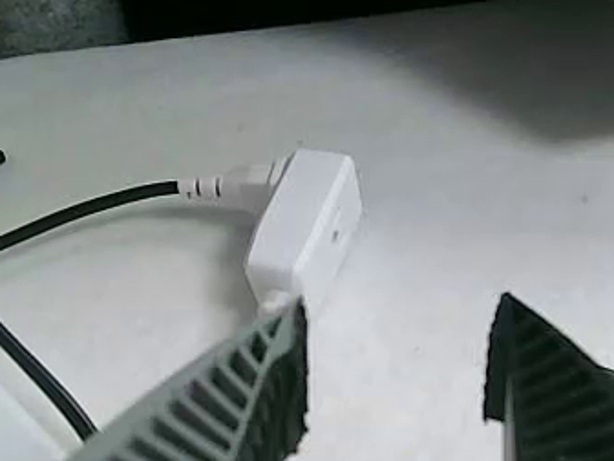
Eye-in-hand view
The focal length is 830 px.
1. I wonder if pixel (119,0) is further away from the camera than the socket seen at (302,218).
Yes.
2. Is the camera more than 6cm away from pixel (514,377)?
Yes.
